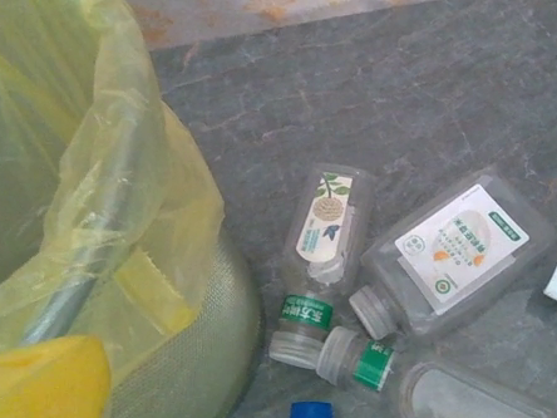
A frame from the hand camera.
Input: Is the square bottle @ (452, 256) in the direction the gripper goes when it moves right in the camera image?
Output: yes
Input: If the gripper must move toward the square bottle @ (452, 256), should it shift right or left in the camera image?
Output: right
